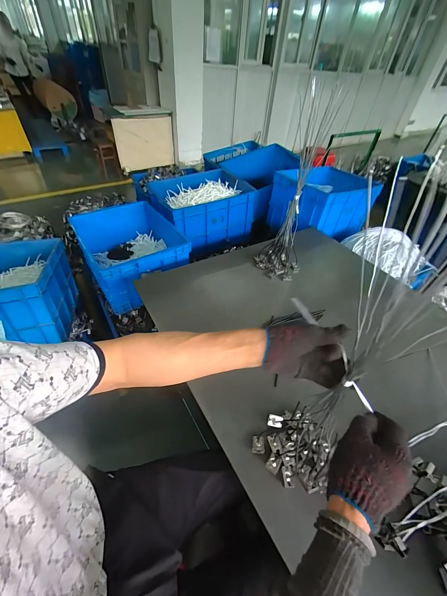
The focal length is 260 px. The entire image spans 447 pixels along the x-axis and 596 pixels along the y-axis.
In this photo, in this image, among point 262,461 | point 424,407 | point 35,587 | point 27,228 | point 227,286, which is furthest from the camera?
point 27,228

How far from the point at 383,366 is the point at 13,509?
0.737 meters

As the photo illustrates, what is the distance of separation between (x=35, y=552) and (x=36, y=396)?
14.7 cm

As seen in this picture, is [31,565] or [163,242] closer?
[31,565]

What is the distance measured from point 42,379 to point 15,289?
828 mm

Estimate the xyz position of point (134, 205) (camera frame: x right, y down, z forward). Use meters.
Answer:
(-0.482, -0.500, 1.381)

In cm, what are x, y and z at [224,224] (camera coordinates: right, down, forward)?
(0.3, -41.5, 143.8)

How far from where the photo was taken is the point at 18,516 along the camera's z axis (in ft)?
0.795

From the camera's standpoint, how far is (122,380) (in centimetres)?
38.8

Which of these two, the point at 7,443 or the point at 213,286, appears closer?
the point at 7,443

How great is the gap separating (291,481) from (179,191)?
1451mm

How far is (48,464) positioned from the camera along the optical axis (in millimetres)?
303

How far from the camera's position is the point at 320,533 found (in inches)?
10.98

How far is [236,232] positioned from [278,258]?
567 millimetres

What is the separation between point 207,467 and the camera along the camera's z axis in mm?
587

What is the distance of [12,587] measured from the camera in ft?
0.701

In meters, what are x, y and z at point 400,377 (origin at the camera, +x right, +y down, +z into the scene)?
(0.462, 0.208, 0.667)

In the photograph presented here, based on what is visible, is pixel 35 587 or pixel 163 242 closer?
pixel 35 587

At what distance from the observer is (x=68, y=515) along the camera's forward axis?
331 mm

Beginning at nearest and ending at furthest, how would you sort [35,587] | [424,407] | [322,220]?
[35,587]
[424,407]
[322,220]

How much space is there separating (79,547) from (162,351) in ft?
0.863

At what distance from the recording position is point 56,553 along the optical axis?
0.277 metres

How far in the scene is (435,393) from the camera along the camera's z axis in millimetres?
676
